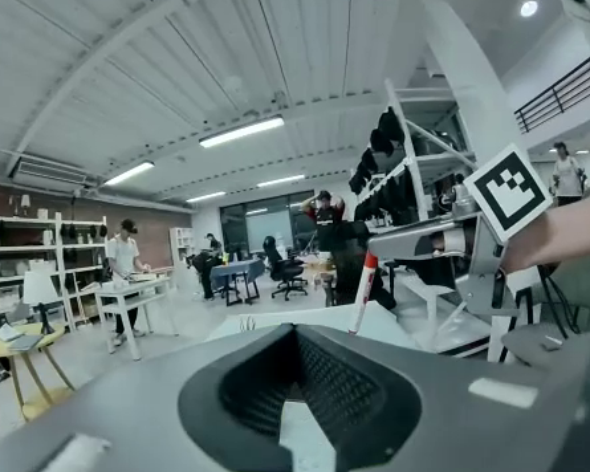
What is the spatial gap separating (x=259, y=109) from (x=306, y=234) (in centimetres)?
265.8

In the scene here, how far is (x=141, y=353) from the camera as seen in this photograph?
1.705 metres

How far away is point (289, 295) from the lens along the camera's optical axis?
3.623 m

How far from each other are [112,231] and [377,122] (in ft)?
18.208

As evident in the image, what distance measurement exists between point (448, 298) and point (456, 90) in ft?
6.172

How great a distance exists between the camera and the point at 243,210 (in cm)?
448.6

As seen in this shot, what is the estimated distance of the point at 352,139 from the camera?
3712 millimetres

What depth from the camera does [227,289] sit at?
132.58 inches

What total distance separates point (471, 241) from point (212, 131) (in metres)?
3.296

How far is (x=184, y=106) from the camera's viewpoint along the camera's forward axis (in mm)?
2009

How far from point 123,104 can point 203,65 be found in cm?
107.9

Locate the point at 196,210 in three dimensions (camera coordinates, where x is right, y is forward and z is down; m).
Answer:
(-2.427, 4.621, -0.637)

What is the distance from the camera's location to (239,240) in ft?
14.833

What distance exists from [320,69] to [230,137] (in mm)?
1365

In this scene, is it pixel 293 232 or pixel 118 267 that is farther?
pixel 293 232

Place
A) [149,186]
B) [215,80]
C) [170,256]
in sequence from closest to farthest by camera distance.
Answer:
[215,80]
[149,186]
[170,256]

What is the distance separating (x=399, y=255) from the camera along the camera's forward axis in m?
0.204

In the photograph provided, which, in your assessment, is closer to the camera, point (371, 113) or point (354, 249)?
point (354, 249)

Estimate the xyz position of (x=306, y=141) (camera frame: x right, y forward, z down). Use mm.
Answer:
(229, 3536, -1783)

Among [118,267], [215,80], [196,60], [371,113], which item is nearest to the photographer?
[196,60]

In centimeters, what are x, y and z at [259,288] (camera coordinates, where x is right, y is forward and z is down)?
(-80.2, 438.8, 118.4)

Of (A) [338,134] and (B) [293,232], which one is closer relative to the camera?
(A) [338,134]

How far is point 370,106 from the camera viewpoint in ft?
7.754
